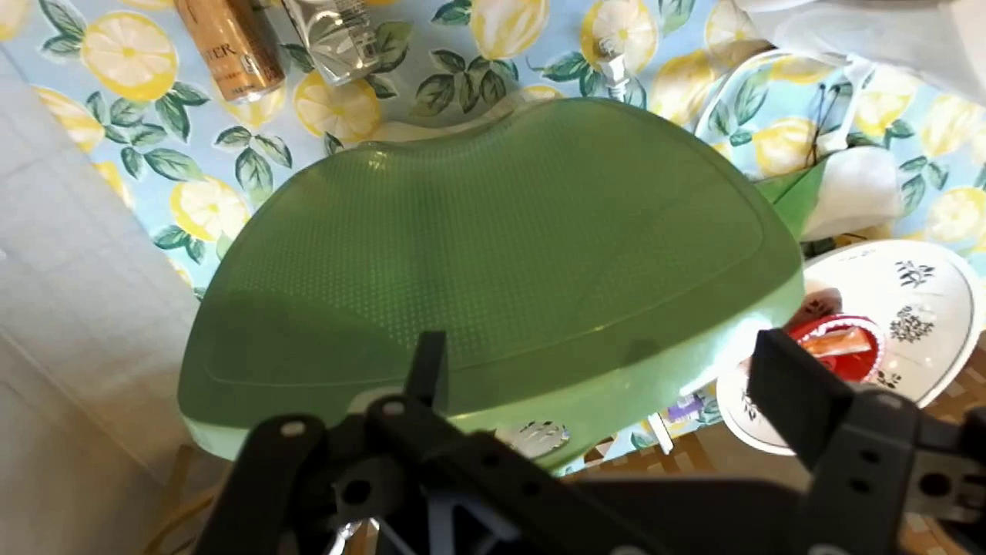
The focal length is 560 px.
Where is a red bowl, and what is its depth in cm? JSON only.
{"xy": [855, 368], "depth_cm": 72.6}
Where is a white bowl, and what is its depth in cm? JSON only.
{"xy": [936, 309], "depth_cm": 71.8}
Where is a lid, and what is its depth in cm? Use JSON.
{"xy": [493, 247], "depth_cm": 24.3}
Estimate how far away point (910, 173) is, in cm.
66.6
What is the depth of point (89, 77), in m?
0.527
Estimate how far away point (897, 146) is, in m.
0.648
